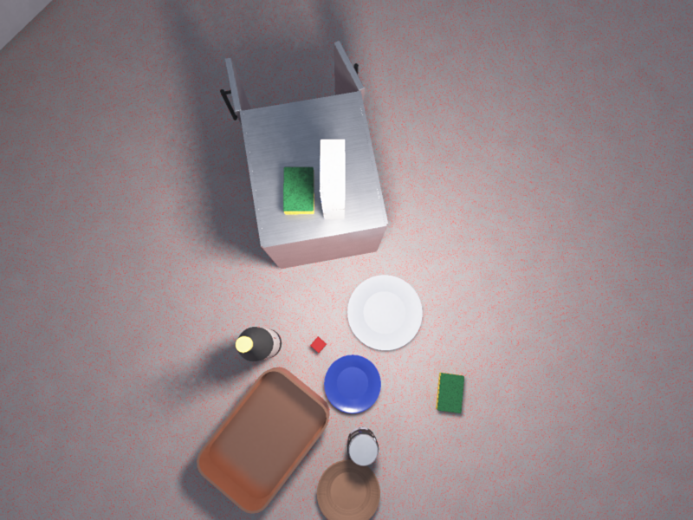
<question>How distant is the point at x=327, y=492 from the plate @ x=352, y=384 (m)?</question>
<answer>0.27</answer>
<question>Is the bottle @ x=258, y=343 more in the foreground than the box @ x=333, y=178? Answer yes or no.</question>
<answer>no</answer>
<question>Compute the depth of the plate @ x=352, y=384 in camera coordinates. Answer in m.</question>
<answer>1.22</answer>
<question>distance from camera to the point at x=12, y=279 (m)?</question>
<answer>1.26</answer>
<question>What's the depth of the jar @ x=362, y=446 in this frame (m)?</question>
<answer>1.10</answer>
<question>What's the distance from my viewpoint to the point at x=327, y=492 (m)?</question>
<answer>1.17</answer>
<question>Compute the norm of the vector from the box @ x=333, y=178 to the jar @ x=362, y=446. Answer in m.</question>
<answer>0.65</answer>
